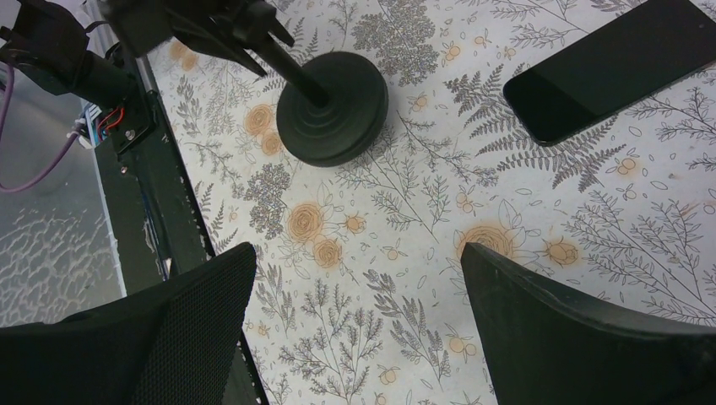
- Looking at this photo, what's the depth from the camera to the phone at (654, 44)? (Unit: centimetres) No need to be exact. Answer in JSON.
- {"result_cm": 28}
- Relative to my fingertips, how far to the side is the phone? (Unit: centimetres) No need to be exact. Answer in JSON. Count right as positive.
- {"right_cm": 23}
